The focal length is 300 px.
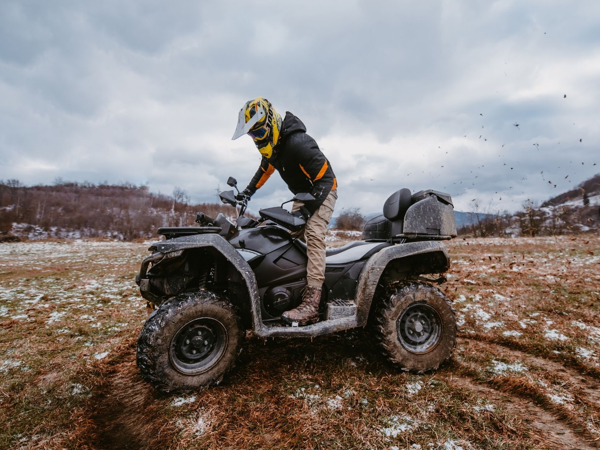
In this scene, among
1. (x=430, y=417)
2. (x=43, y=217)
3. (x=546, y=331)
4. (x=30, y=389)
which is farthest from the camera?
(x=43, y=217)

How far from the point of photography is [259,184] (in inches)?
148

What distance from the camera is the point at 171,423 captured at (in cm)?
226

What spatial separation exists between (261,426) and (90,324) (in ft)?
12.3

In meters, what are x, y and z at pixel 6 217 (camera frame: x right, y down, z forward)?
(-40.07, -0.95, 44.83)

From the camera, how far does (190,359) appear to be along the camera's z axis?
2.65 m

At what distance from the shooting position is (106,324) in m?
4.68

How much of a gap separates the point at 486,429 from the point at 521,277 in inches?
220

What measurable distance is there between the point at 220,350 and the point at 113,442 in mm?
900

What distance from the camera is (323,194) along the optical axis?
3.11 meters

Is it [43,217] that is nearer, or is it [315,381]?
[315,381]

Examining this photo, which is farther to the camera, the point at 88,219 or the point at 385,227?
the point at 88,219

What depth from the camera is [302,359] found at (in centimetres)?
325

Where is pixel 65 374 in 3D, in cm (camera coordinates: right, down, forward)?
(-224, 144, 307)

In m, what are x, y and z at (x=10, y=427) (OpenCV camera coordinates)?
(-2.03, 1.43, 2.27)

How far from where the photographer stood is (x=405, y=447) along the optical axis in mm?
1925

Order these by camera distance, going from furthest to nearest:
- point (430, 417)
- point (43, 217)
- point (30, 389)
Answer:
point (43, 217) → point (30, 389) → point (430, 417)

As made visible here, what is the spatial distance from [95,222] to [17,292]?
52.8 m

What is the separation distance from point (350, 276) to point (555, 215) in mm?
18214

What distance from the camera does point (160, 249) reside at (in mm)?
2538

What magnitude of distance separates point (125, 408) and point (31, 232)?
54005mm

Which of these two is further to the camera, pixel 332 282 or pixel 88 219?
pixel 88 219

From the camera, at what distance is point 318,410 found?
236 centimetres
